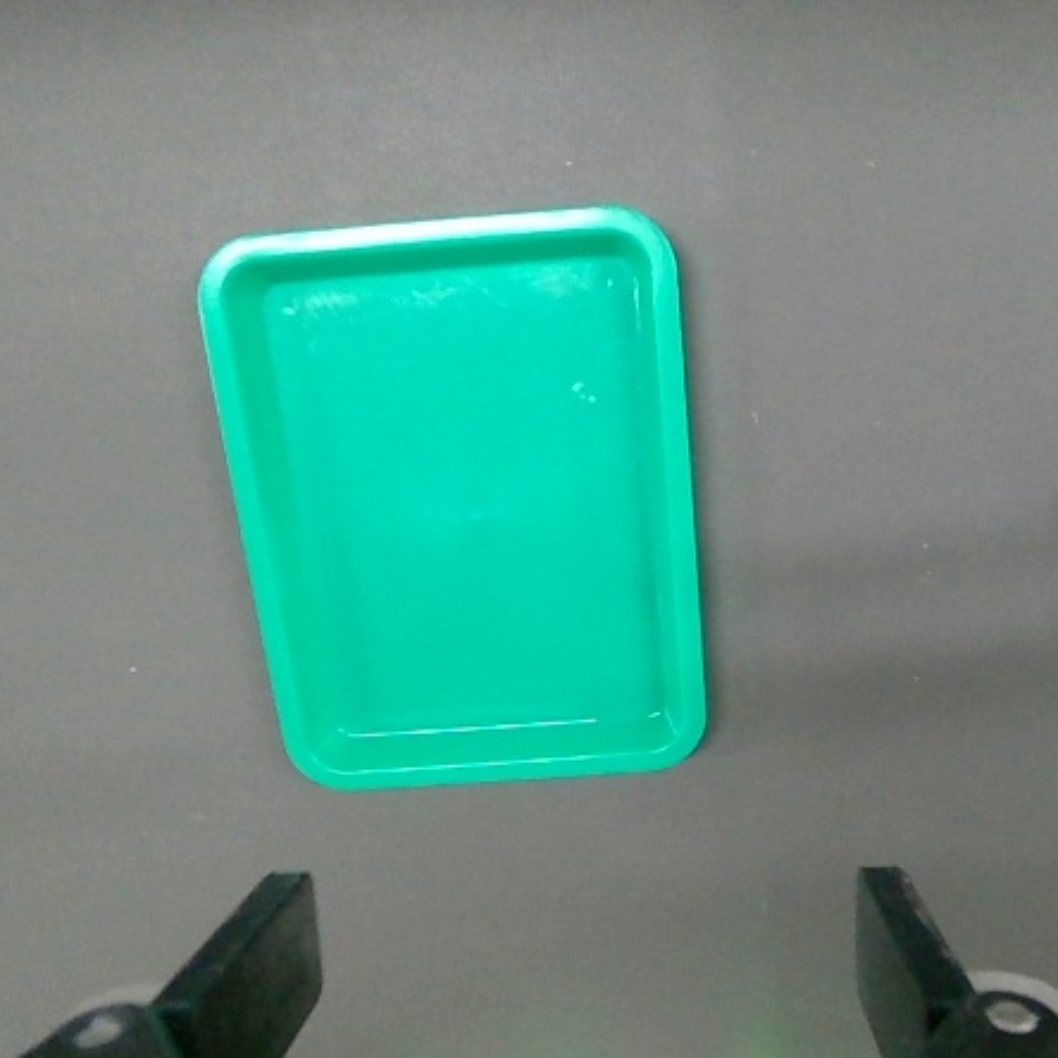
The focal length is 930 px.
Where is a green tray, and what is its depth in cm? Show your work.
Pixel: (453, 492)
Endpoints: (433, 222), (479, 783)
Span in pixels = √((479 - 433)² + (783 - 222)²) = 563 px
Real span ≈ 33.2 cm
Depth = focal length × real span / span in pixels = 930 × 33.2 / 563 = 54.8 cm
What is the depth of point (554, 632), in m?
0.582
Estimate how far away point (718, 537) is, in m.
0.566
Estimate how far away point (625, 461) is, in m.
0.553
